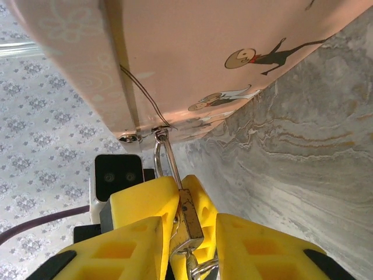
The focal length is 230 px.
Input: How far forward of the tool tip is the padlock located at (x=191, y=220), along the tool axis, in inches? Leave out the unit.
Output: 0.4
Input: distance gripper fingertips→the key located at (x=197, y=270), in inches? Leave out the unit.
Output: 1.7
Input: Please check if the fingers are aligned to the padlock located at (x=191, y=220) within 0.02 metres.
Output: Yes
